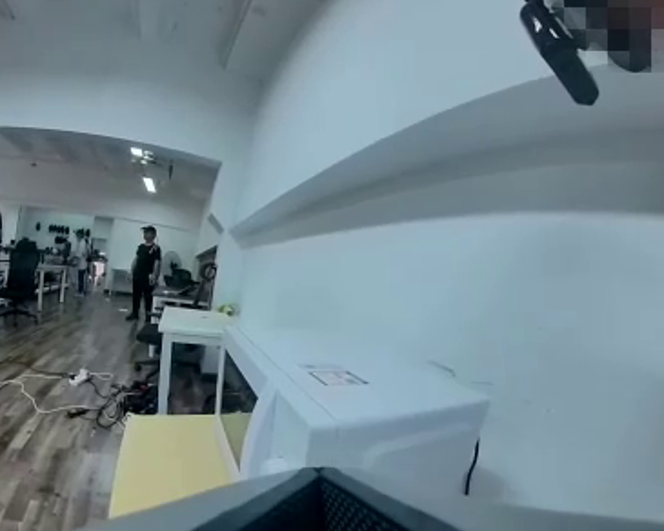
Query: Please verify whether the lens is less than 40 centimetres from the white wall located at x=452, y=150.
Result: No.
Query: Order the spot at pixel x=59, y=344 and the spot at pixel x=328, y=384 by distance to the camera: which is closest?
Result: The spot at pixel x=328, y=384.
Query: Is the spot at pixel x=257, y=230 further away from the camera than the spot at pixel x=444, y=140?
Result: Yes.
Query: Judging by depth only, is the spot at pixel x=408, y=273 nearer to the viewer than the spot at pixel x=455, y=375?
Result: No.
